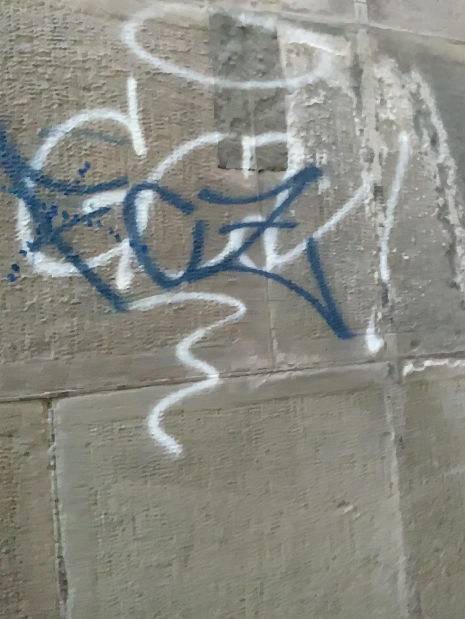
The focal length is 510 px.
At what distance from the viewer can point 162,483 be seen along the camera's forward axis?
1.11m

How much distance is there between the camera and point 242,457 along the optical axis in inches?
46.3

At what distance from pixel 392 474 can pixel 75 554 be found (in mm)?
776

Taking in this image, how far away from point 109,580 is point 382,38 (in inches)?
59.2

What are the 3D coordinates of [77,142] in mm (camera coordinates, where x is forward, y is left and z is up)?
(1111, 332, 346)

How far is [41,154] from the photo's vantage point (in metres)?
1.08

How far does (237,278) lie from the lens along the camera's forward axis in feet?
3.97

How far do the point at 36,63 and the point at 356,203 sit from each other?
82 cm

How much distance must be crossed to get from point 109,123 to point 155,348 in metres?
0.51

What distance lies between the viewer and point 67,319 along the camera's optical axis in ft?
3.53

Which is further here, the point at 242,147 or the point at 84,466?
the point at 242,147

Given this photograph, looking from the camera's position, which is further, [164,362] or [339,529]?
[339,529]

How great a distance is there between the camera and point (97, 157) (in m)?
1.12

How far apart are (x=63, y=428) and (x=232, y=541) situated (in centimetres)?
46

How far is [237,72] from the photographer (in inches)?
49.4

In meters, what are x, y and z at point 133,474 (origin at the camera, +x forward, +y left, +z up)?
(1.09, 0.21, -0.36)

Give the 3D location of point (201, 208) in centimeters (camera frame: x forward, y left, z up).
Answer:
(119, 7, 22)

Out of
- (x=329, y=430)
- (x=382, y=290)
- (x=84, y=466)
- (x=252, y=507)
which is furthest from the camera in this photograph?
(x=382, y=290)

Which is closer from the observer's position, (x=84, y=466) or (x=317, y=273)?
(x=84, y=466)

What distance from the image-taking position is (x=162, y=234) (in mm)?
1155

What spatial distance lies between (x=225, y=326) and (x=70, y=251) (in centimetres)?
38

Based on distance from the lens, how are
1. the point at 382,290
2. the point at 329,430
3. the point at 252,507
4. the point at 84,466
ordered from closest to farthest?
the point at 84,466, the point at 252,507, the point at 329,430, the point at 382,290

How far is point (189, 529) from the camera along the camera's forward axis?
1.12m
